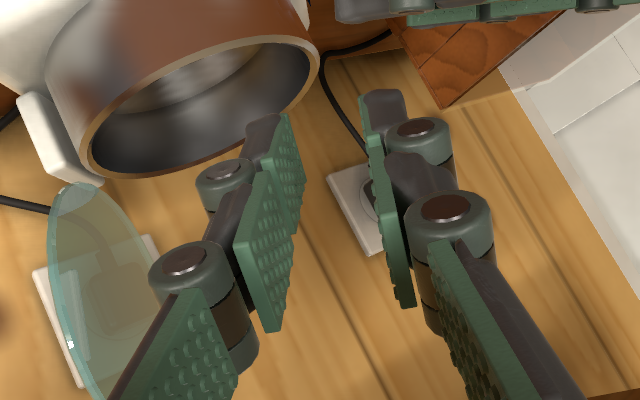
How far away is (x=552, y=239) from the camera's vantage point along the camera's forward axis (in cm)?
68.0

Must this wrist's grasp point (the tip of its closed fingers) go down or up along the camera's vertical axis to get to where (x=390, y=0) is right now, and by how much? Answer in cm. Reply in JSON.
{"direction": "up", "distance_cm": 5.9}

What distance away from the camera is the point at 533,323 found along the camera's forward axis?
93 mm

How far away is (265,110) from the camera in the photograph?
1.236 ft

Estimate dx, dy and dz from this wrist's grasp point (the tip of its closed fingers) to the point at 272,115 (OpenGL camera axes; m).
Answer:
(-0.017, 0.016, -0.010)

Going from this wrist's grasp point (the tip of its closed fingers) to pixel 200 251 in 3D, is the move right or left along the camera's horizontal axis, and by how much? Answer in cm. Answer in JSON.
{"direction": "left", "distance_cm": 2.7}

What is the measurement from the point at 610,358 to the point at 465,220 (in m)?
0.631

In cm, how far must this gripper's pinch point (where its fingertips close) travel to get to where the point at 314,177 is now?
38.0

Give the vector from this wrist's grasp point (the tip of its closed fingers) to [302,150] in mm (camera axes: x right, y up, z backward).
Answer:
(-19, 37, -387)

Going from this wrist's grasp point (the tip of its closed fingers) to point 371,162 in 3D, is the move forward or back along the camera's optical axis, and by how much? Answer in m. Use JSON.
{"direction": "back", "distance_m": 0.032}

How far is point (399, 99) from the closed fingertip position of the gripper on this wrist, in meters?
0.028

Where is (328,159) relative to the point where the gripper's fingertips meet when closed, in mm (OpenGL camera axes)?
(5, 29, -397)

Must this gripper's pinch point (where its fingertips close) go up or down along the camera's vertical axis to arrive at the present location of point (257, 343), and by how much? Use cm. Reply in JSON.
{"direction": "down", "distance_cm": 4.0}

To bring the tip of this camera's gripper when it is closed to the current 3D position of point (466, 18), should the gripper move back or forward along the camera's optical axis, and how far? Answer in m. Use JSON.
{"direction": "forward", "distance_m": 0.082}

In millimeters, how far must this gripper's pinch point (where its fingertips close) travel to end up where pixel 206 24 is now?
124

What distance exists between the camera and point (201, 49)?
257mm

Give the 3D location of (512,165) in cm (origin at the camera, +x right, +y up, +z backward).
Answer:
(22.5, 4.0, -70.1)

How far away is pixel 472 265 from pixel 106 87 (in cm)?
21.1

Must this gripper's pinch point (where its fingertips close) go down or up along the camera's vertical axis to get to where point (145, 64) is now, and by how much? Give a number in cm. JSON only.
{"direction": "up", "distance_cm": 4.8}

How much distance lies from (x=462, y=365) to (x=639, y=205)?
164.0 cm
